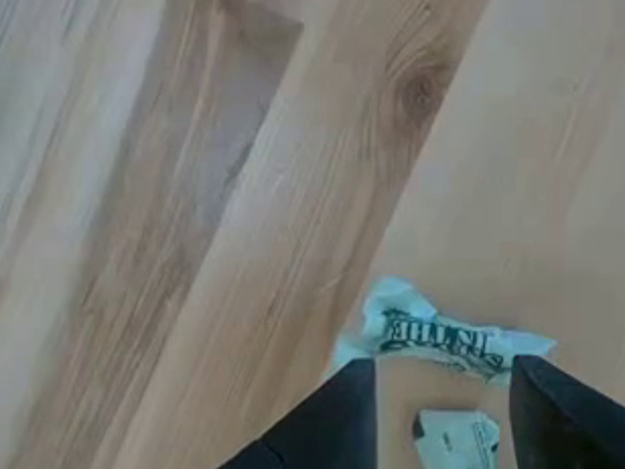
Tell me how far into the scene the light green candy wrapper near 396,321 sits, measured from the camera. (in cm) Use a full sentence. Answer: The distance between the camera and the light green candy wrapper near 396,321 comes out to 17.9 centimetres.
